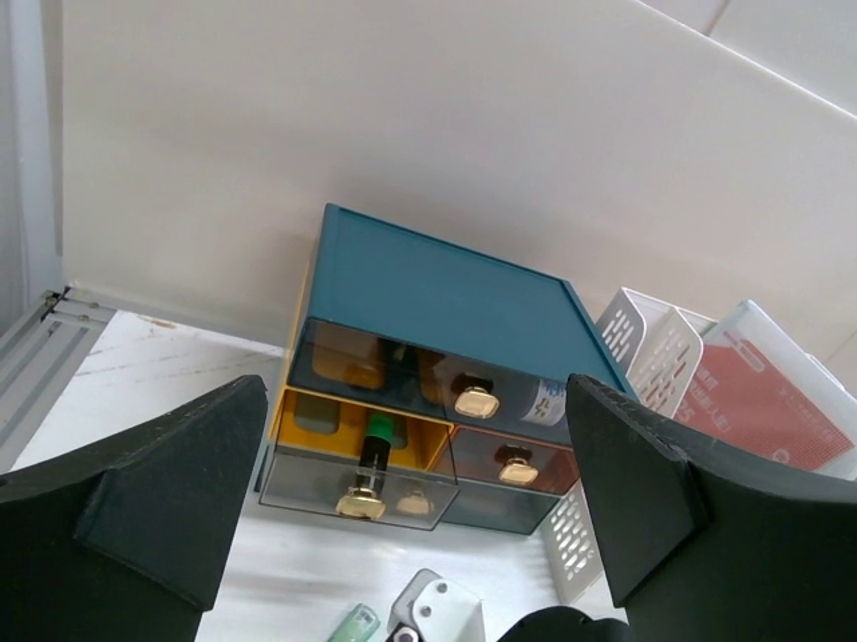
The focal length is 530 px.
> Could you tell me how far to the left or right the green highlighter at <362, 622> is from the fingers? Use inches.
About 2.2 in left.
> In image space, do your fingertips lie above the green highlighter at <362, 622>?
Yes.
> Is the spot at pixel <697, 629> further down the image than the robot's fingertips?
Yes.
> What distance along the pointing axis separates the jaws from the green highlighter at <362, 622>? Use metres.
0.006 m in the pointing direction.
